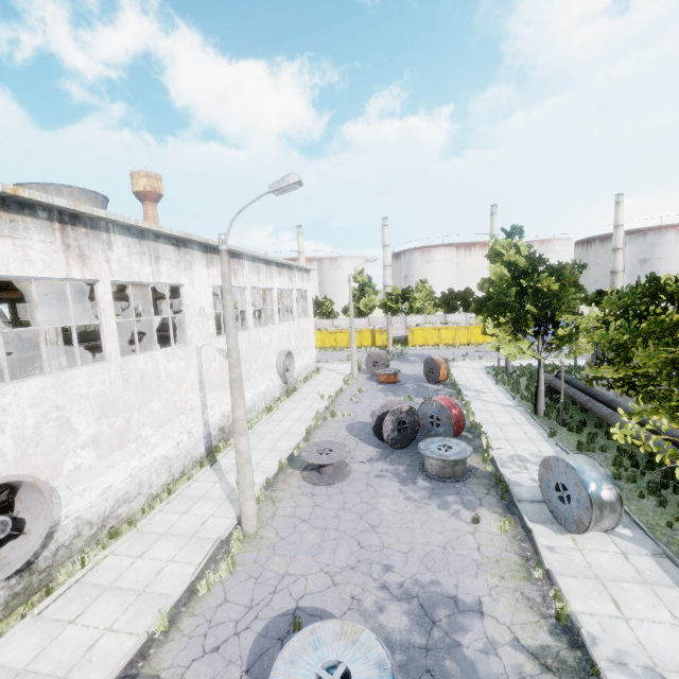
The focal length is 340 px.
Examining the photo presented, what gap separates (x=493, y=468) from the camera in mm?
13445

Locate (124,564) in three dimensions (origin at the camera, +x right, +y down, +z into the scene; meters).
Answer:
(-5.98, 6.28, 9.45)

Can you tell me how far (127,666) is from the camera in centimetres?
675

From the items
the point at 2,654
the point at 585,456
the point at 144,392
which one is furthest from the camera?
the point at 144,392

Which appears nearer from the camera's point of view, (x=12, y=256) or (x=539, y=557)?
(x=12, y=256)

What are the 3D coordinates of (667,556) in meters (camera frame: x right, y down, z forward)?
(8.36, 5.52, 8.64)

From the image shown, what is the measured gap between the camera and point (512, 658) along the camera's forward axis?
650 cm

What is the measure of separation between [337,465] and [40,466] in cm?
968

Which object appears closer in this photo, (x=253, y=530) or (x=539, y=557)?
(x=539, y=557)

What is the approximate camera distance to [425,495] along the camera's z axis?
39.0 ft

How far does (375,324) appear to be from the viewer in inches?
2098

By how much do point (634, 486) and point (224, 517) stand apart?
14.1 m

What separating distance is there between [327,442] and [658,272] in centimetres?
8931

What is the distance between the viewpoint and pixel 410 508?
11219 millimetres

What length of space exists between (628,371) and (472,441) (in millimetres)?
9867

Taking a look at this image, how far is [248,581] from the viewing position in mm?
8633

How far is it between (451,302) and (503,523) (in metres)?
48.8

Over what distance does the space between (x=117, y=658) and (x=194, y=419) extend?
28.9ft

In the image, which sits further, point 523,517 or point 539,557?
point 523,517

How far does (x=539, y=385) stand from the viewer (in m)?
18.5

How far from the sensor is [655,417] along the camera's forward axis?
7.86m

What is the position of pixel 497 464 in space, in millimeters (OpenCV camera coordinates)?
(6265, 4957, 13500)

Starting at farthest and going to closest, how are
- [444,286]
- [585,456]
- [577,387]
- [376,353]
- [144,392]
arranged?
1. [444,286]
2. [376,353]
3. [577,387]
4. [144,392]
5. [585,456]
